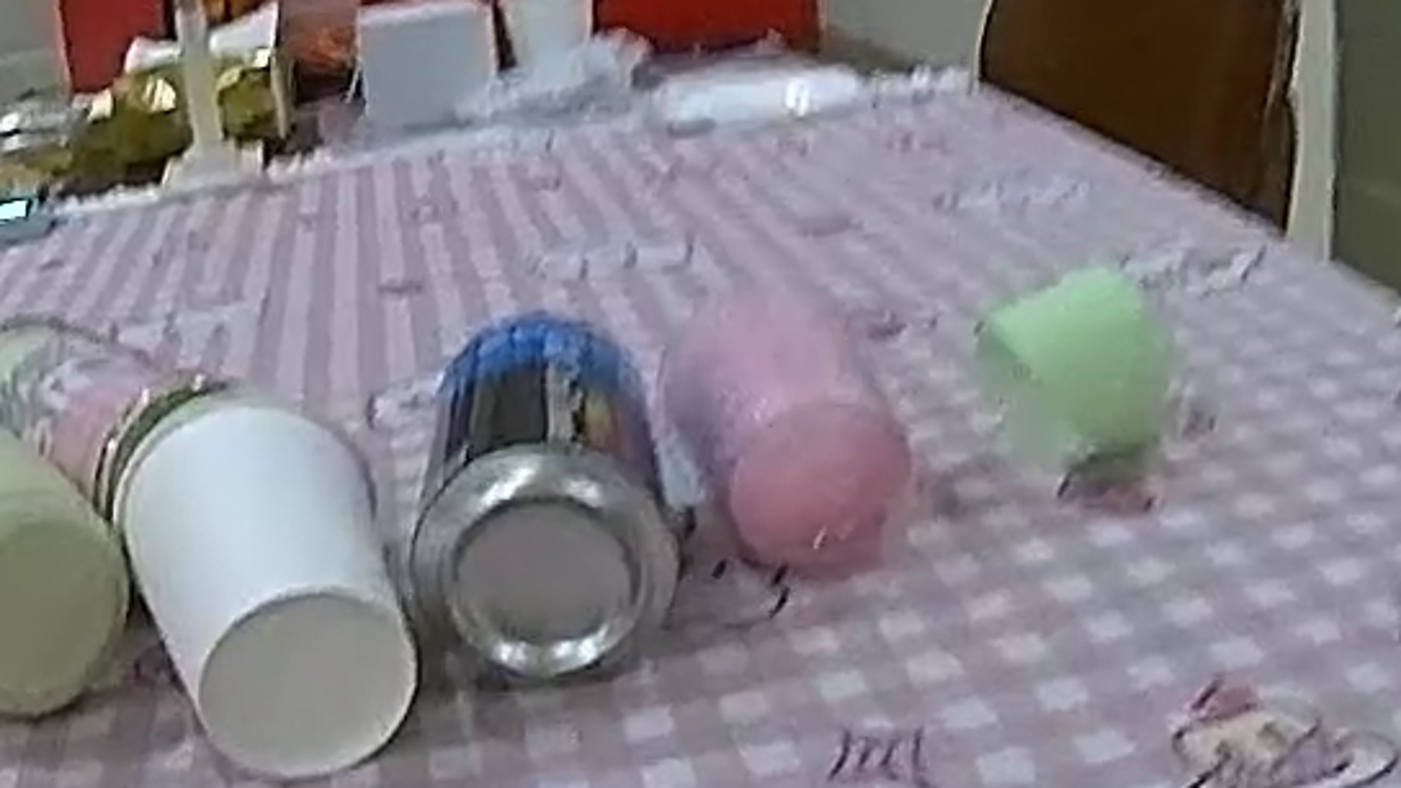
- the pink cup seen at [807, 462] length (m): 0.087
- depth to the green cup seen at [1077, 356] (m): 0.476
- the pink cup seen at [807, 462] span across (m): 0.054
